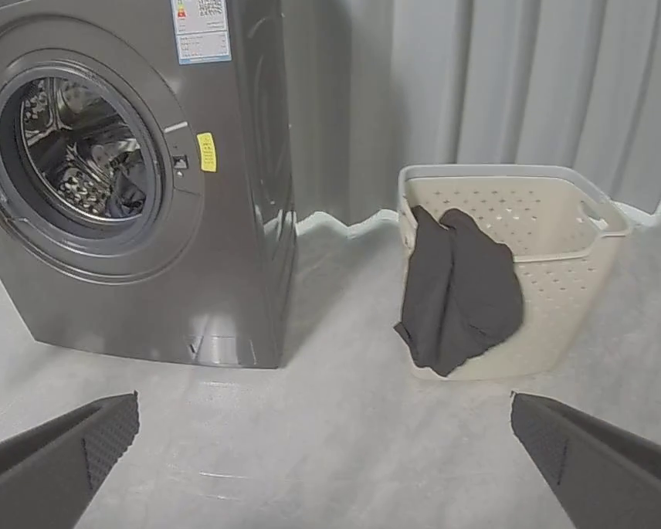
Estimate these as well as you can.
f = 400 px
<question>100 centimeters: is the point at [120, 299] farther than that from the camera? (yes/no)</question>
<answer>No</answer>
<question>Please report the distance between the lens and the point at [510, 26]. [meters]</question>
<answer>0.843 meters</answer>
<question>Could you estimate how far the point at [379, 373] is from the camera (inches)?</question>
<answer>31.8 inches</answer>
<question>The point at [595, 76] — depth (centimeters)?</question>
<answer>93.7 centimeters</answer>
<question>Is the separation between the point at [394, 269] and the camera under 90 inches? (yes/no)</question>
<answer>Yes</answer>
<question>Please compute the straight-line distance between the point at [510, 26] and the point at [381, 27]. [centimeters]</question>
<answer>33.1 centimeters</answer>
